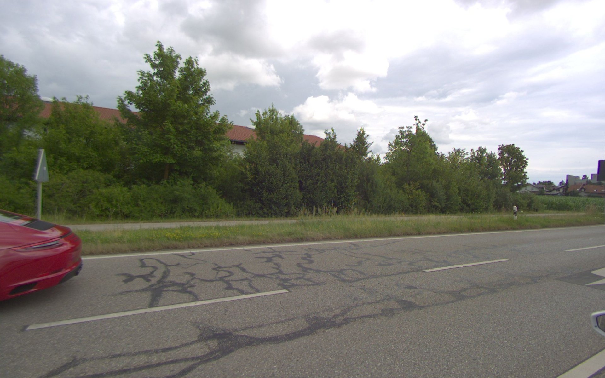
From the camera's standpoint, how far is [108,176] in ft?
54.5

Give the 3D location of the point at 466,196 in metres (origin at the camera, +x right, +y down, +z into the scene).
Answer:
(13.34, 0.42, 25.53)

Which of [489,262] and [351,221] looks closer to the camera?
[489,262]

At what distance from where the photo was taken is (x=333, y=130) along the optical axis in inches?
933

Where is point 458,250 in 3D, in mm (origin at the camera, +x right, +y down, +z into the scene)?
(4046, 1497, 8161)

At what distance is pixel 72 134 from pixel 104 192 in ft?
14.4

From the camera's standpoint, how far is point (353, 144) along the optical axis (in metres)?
23.3

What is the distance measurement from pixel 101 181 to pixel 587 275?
671 inches

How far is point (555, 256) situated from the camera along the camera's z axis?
7.75 m

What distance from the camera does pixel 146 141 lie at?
14778 millimetres

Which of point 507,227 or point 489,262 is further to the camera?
point 507,227

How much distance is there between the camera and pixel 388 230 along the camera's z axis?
11.1 m

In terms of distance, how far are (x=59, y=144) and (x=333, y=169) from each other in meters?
14.0

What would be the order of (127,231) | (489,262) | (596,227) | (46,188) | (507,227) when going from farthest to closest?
(596,227), (507,227), (46,188), (489,262), (127,231)

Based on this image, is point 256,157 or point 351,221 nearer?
point 351,221

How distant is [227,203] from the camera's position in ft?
54.1

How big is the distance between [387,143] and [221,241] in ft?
65.4

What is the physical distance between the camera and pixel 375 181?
2065cm

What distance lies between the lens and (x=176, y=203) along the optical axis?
1452 centimetres

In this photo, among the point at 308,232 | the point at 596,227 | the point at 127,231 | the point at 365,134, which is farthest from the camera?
the point at 365,134

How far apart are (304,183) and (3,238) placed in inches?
589

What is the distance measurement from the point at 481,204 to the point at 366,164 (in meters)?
11.3

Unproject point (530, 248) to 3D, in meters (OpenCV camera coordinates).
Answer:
(6.32, 1.55, 8.69)
